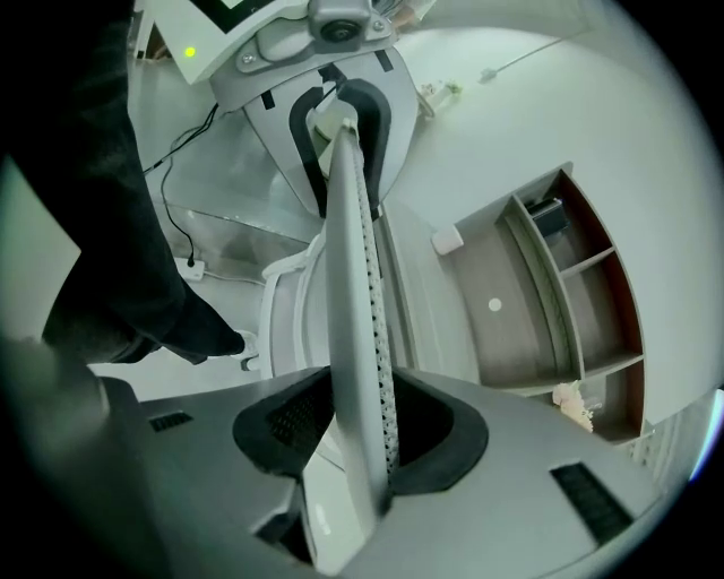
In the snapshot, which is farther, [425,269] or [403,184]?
[403,184]

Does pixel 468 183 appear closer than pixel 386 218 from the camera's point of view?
No

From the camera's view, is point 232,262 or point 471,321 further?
point 232,262

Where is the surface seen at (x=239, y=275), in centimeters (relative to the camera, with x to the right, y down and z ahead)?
(-61.4, -5.4, 73.7)

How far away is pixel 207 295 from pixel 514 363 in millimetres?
1252

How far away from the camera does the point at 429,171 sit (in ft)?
2.848

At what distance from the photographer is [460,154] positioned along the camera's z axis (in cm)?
71.0

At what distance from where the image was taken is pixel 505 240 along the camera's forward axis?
53.8 cm

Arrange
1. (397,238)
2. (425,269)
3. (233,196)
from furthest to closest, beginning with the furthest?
(233,196) > (425,269) > (397,238)

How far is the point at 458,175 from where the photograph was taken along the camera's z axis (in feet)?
2.373

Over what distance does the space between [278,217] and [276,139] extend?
70.0cm

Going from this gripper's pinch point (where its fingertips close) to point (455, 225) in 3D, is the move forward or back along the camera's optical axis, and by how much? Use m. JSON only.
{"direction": "forward", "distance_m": 0.469}

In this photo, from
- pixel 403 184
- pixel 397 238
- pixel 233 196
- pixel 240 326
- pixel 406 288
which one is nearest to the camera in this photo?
pixel 406 288

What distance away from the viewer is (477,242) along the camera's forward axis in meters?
0.621

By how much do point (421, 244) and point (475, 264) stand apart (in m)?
0.309

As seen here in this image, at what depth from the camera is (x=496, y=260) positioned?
1.844 ft

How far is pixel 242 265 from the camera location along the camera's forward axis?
0.761 meters

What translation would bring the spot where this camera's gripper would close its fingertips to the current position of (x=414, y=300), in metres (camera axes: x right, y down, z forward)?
(0.117, -0.023, 0.248)

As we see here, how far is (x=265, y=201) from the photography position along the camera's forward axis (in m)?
0.650

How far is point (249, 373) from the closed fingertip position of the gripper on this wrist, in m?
0.787

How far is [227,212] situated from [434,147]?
1.170 metres

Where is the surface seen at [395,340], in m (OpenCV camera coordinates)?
(0.076, 0.129, 0.385)

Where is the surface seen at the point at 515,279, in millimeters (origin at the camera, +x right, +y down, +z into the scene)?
(556, -23, 501)

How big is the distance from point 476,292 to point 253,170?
3.766ft

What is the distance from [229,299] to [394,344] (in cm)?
75.7

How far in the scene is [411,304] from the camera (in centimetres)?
34.0

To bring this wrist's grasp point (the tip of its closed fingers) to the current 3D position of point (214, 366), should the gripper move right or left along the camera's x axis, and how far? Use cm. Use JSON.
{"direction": "left", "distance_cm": 60.7}
